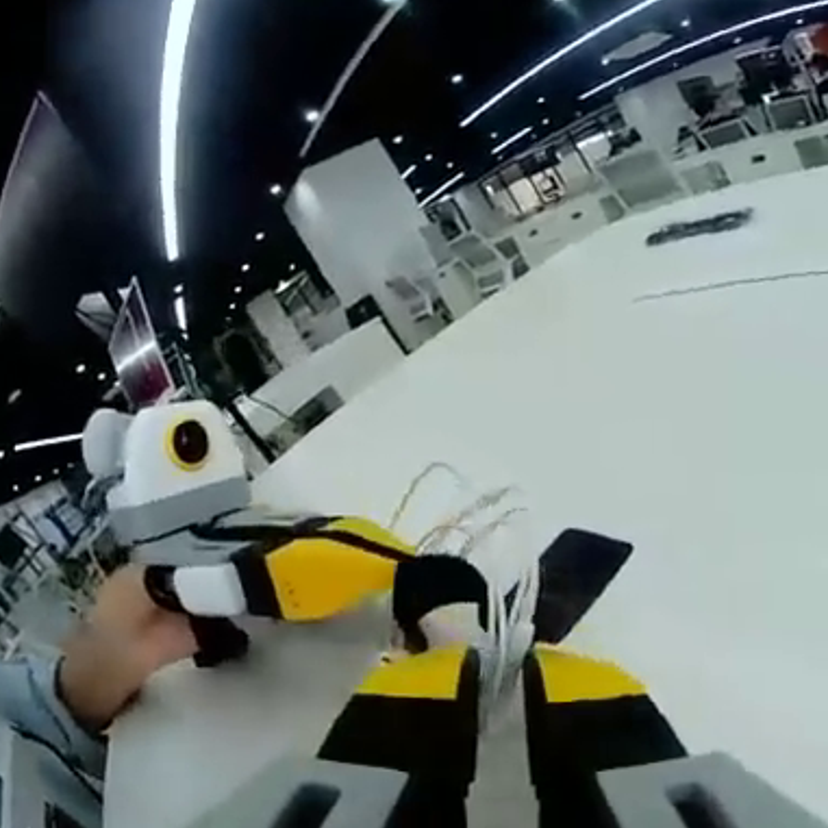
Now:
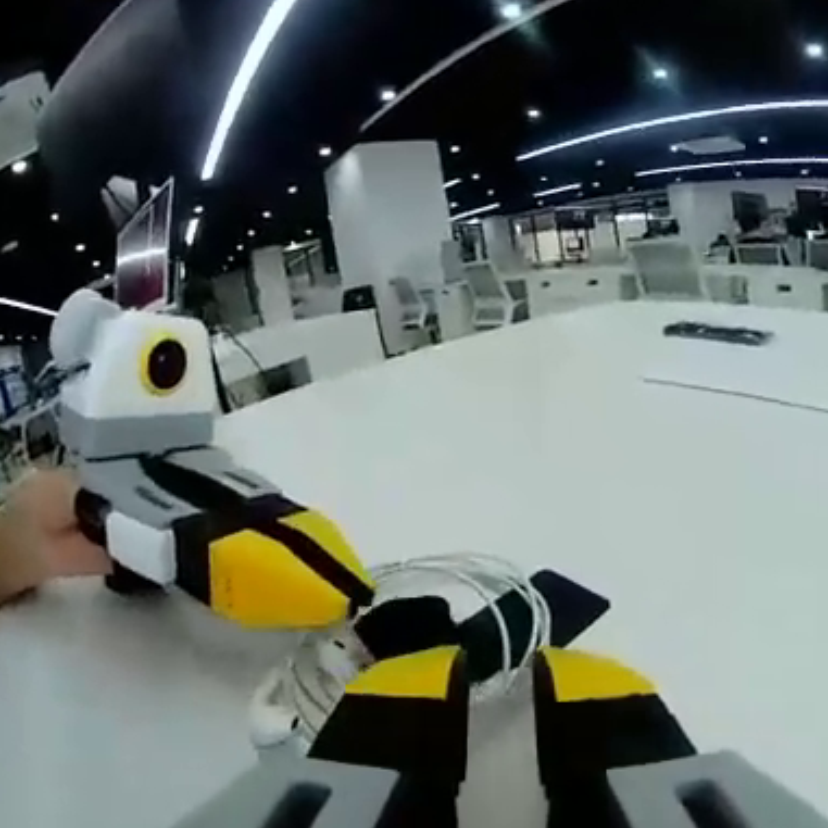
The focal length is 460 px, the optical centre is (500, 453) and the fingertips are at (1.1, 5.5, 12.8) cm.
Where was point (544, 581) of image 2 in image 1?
[568, 541]
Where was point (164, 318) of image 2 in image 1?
[174, 406]
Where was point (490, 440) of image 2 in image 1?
[504, 409]
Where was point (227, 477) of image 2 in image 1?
[269, 519]
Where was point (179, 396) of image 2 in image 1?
[211, 466]
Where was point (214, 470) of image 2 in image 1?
[257, 519]
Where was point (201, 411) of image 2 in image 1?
[235, 475]
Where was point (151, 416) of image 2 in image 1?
[191, 490]
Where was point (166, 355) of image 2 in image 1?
[187, 435]
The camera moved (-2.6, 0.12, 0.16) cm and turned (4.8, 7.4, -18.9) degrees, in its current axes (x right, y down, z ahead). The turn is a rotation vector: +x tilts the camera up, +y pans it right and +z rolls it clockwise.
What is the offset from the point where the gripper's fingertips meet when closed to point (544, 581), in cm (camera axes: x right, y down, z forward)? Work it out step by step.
Same point in image 1: (568, 541)
Lens distortion: small
With the camera's turn undone = (568, 541) rotated by (-4.8, -7.4, 18.9) degrees = (471, 588)
Shift in x = 471 - 544 = -73 px
Pixels from centre = 471 - 500 = -29 px
Depth = (focal length × move right - pixels from centre × move ahead) / shift = (460 × (-2.6) - (-29) × 0.16) / (-73) = (-1196 - (-4.64)) / (-73) = -1191.36 / (-73) = 16.3 cm
Right of the camera = (x - centre x) × depth / focal length = (544 - 500) × 16.3 / 460 = 1.6 cm
Down from the camera = (y - centre y) × depth / focal length = (581 - 453) × 16.3 / 460 = 4.5 cm
Offset = (right, down, depth) - fingertips = (1.6, 4.5, 16.3) - (1.1, 5.5, 12.8) = (0.5, -1.0, 3.5) cm
Would the fingertips close on that exact spot? no
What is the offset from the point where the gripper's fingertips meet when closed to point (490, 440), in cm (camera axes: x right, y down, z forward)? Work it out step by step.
Same point in image 1: (504, 409)
Lens distortion: small
With the camera's turn undone = (504, 409) rotated by (-4.8, -7.4, 18.9) degrees = (453, 441)
Shift in x = 453 - 490 = -37 px
Pixels from centre = 453 - 500 = -47 px
Depth = (focal length × move right - pixels from centre × move ahead) / shift = (460 × (-2.6) - (-47) × 0.16) / (-37) = (-1196 - (-7.52)) / (-37) = -1188.48 / (-37) = 32.1 cm
Right of the camera = (x - centre x) × depth / focal length = (490 - 500) × 32.1 / 460 = -0.7 cm
Down from the camera = (y - centre y) × depth / focal length = (440 - 453) × 32.1 / 460 = -0.9 cm
Offset = (right, down, depth) - fingertips = (-0.7, -0.9, 32.1) - (1.1, 5.5, 12.8) = (-1.8, -6.4, 19.3) cm
Would the fingertips close on that exact spot? no
